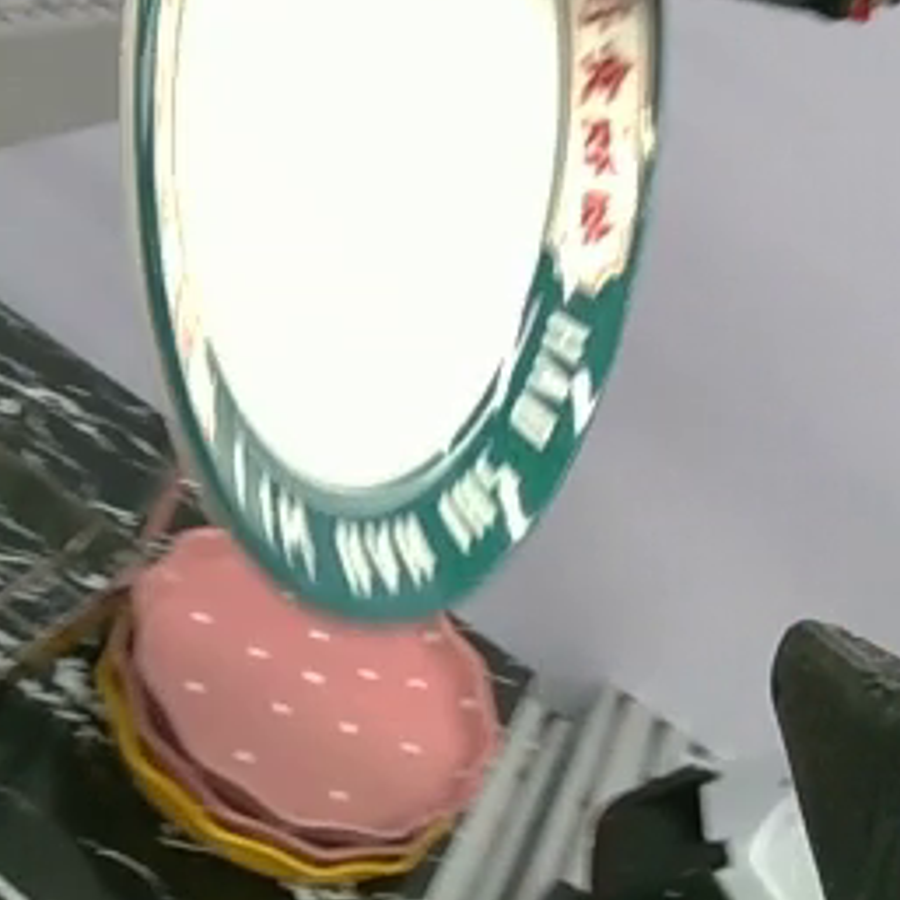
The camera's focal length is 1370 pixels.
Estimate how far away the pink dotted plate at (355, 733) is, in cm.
68.9
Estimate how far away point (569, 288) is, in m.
0.337
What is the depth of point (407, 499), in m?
0.291
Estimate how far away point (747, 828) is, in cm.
54.2
